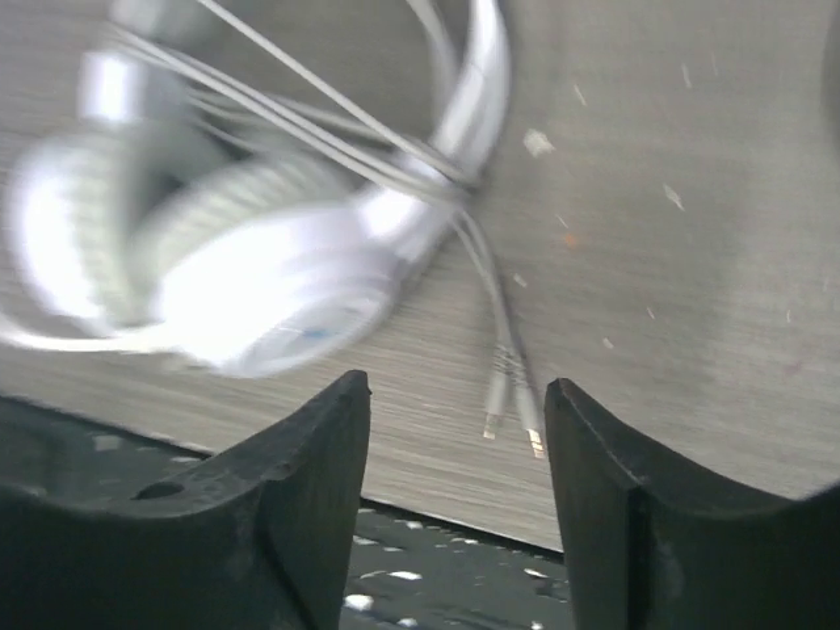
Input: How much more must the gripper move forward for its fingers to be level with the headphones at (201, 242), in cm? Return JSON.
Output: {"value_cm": 6.3}
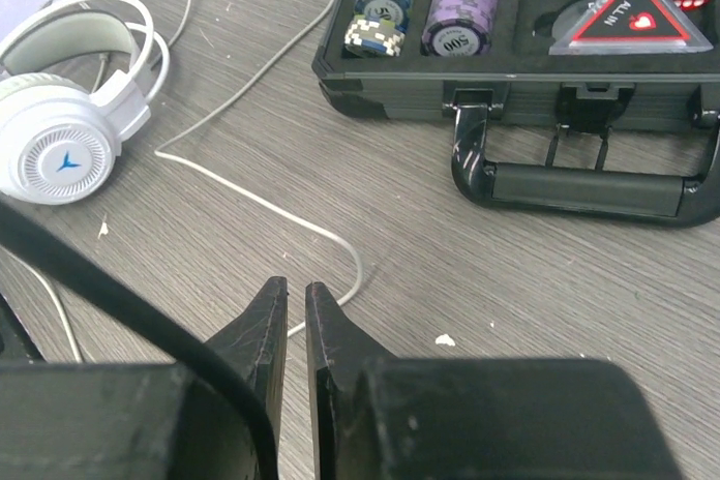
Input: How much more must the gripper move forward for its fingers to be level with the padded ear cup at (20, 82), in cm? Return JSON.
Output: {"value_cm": 21.0}
